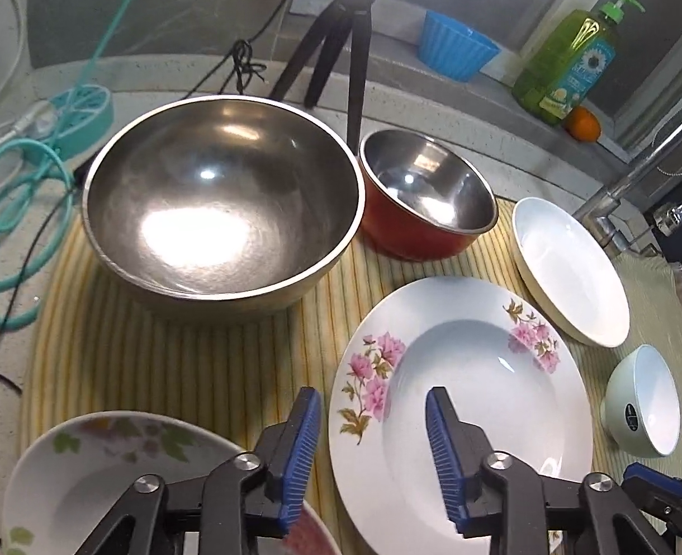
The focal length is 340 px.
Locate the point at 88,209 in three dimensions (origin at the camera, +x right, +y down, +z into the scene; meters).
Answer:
(-0.115, -0.033, 0.123)

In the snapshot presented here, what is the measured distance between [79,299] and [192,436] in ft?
0.384

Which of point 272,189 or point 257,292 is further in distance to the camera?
point 272,189

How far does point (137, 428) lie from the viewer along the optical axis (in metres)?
0.119

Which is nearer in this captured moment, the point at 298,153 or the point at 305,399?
the point at 305,399

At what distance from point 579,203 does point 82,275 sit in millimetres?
703

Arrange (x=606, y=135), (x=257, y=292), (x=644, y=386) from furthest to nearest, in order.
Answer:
(x=606, y=135), (x=644, y=386), (x=257, y=292)

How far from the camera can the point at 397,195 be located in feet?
0.864

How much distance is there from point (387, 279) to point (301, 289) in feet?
0.336

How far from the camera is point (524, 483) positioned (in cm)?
5.9

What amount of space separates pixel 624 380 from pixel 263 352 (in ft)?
0.920

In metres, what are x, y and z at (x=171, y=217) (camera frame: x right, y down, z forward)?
(-0.100, -0.036, 0.184)

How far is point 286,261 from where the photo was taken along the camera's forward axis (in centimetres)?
19.2

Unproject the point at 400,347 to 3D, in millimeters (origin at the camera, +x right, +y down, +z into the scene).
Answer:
(33, 39, 188)

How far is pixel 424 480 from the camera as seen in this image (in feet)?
0.545

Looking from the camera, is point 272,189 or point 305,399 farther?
point 272,189

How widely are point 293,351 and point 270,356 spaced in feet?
0.044

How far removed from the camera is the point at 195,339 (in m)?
0.178

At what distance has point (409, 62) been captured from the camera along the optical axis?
37.4cm

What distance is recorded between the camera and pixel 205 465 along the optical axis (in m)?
0.125

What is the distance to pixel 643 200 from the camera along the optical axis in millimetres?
536

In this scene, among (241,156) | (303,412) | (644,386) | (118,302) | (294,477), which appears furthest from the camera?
(644,386)

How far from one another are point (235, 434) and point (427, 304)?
135 millimetres
